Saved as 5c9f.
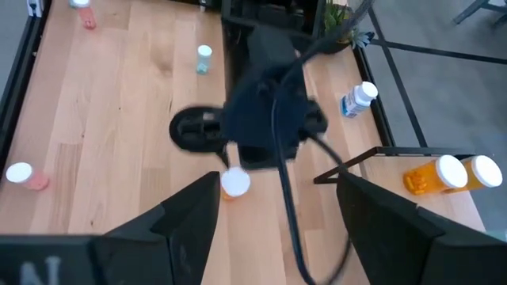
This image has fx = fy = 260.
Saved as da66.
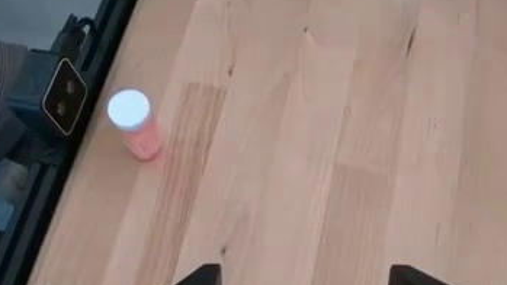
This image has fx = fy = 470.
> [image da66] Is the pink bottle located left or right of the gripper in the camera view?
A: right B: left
B: left
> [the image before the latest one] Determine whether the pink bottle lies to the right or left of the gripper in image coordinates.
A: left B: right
A: left
